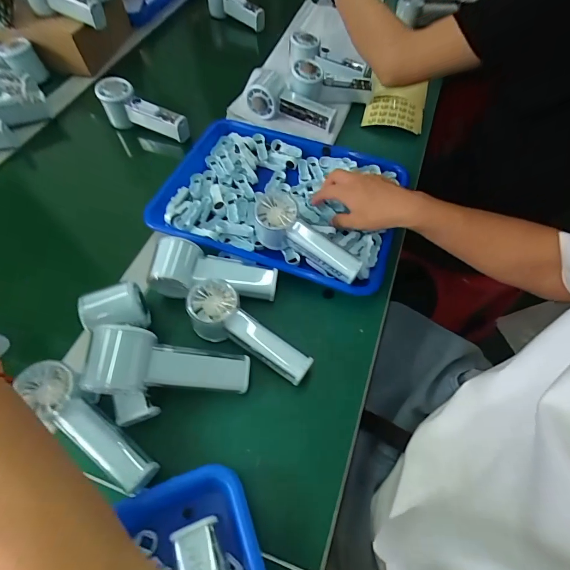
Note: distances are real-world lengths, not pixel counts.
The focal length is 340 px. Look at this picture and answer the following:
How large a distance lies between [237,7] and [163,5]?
0.188 m

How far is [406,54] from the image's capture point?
1.562ft

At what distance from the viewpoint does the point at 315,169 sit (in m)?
0.549

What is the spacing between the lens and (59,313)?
110.8 centimetres

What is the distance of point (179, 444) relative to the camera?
363 millimetres

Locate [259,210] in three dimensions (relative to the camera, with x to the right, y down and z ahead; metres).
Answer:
(-0.030, -0.091, 0.421)

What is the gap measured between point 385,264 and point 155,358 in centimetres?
29.6

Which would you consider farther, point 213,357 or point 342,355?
point 342,355

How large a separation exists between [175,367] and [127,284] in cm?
11.9

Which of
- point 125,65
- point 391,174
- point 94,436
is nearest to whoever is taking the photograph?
point 94,436

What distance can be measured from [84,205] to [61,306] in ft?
1.145

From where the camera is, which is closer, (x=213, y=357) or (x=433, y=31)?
(x=213, y=357)

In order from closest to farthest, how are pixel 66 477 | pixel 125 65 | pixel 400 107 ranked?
pixel 66 477 → pixel 400 107 → pixel 125 65

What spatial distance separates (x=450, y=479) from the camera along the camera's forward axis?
307mm

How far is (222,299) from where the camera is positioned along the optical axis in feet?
1.245

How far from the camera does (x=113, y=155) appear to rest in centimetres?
88.3

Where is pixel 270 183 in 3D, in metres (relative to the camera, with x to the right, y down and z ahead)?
(-0.022, -0.156, 0.533)

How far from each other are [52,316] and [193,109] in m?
0.773

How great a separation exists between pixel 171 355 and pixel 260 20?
0.739 metres

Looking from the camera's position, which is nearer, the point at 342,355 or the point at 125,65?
the point at 342,355

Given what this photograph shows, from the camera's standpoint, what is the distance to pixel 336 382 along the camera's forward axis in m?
0.395

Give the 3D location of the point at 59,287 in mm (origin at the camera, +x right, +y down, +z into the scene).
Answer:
(-692, 11, 1075)

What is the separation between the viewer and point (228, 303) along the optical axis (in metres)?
0.378
